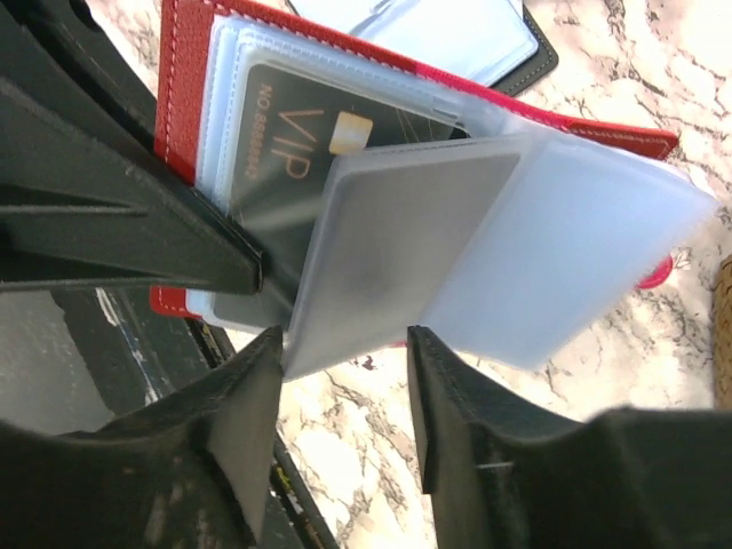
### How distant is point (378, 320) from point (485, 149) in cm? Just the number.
6.3

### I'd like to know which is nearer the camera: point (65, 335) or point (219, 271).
point (219, 271)

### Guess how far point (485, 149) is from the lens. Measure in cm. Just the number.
10.8

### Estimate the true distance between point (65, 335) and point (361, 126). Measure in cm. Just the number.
41.0

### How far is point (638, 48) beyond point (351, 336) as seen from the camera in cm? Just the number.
6.9

